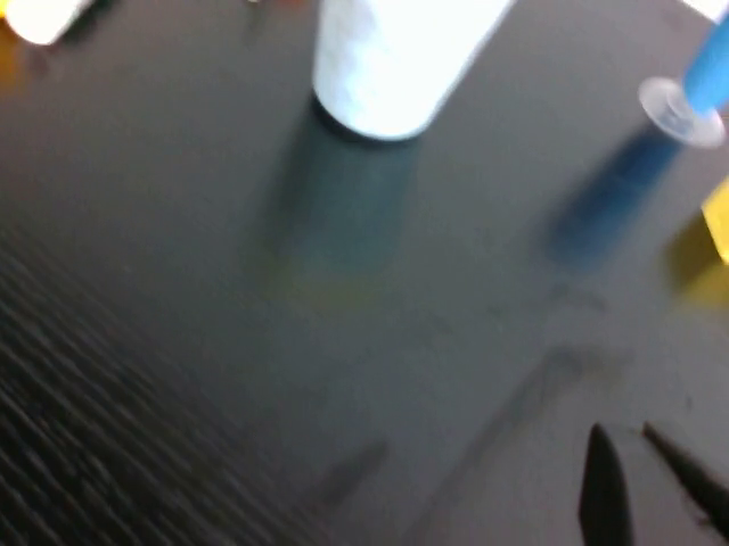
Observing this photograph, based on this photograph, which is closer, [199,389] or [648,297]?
[199,389]

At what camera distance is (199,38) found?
33.8cm

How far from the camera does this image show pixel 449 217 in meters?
0.310

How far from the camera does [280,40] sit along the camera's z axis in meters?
0.351

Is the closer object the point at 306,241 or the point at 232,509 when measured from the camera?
the point at 232,509

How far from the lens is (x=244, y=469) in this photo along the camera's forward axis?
8.55 inches

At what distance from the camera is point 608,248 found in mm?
328

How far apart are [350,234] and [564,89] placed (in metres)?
0.178

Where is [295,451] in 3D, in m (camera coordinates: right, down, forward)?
(-0.019, 0.056, 0.225)

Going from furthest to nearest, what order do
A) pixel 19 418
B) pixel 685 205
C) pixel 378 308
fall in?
1. pixel 685 205
2. pixel 378 308
3. pixel 19 418

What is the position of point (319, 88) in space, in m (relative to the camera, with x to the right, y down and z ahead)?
(-0.017, -0.090, 0.320)

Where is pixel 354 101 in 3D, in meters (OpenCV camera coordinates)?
(0.000, -0.081, 0.309)

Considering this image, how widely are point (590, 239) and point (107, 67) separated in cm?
23.3

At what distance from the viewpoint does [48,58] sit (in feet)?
0.970

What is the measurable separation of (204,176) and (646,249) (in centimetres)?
21.0

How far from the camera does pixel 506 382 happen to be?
265mm

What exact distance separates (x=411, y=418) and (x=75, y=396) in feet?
0.365

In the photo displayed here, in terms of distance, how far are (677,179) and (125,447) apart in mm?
308

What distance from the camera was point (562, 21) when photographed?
17.06 inches

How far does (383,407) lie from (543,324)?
0.087 metres

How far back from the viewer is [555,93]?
1.254ft

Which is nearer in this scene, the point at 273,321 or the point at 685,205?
the point at 273,321

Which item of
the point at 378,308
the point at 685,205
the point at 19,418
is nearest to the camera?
the point at 19,418
